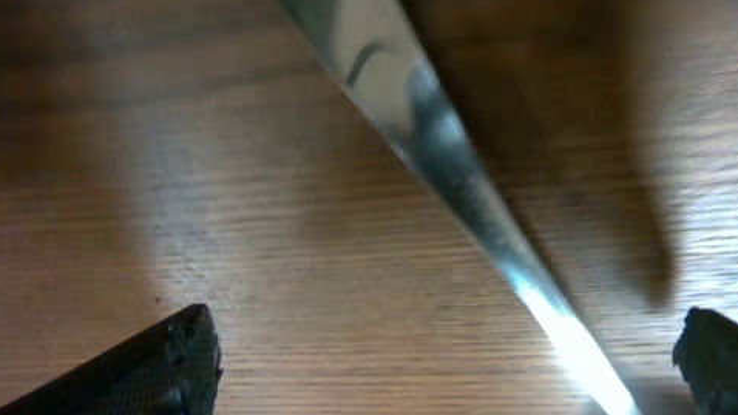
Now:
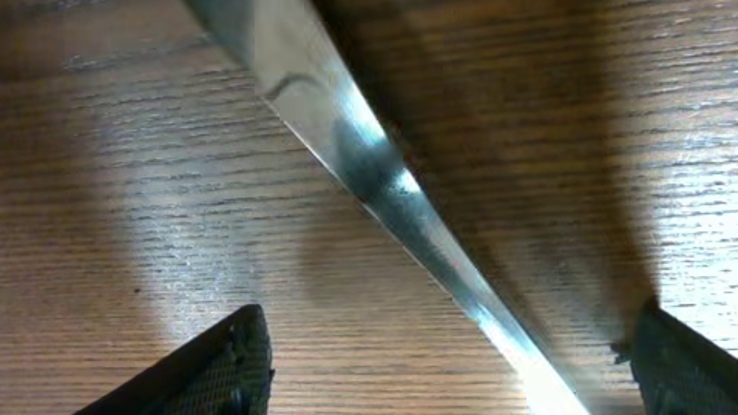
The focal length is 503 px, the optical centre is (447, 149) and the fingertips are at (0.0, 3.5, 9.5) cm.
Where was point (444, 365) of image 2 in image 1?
[438, 366]
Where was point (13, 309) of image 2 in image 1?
[40, 316]
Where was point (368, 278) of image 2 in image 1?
[370, 288]
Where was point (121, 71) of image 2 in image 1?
[154, 105]
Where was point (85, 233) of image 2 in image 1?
[112, 248]
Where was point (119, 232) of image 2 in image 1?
[143, 247]
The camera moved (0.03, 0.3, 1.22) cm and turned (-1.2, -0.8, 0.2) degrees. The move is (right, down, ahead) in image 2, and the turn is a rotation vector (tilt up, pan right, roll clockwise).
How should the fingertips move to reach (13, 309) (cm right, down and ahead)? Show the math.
Same point in image 1: (40, 316)
Lens distortion: small
Corrected for the turn = (40, 316) rotated by (1.2, 0.8, -0.2) degrees = (55, 304)
Disparity in x = 55 - 13 = 42 px
Pixels from centre = 55 - 447 = -392 px
Depth = (focal length * move right - pixels from centre * move ahead) / disparity = (503 * 0.03 - (-392) * 1.22) / 42 = (15.09 - (-478.24)) / 42 = 493.33 / 42 = 11.7 cm
Right of the camera ≈ -10.3 cm
Down from the camera ≈ 3.8 cm
From the fingertips = (right, down, depth) - fingertips = (-10.3, 3.8, 11.7) - (0.0, 3.5, 9.5) = (-10.3, 0.3, 2.2) cm
Between the fingers? no
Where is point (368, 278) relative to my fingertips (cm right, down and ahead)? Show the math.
Same point in image 1: (370, 288)
Lens distortion: small
Corrected for the turn = (370, 288) rotated by (1.2, 0.8, -0.2) degrees = (378, 277)
Disparity in x = 378 - 368 = 10 px
Pixels from centre = 378 - 447 = -69 px
Depth = (focal length * move right - pixels from centre * move ahead) / disparity = (503 * 0.03 - (-69) * 1.22) / 10 = (15.09 - (-84.18)) / 10 = 99.27 / 10 = 9.9 cm
Right of the camera = (x - centre x) * depth / focal length = (368 - 447) * 9.9 / 503 = -1.6 cm
Down from the camera = (y - centre y) * depth / focal length = (278 - 149) * 9.9 / 503 = 2.5 cm
From the fingertips = (right, down, depth) - fingertips = (-1.6, 2.5, 9.9) - (0.0, 3.5, 9.5) = (-1.6, -1.0, 0.4) cm
Between the fingers? maybe
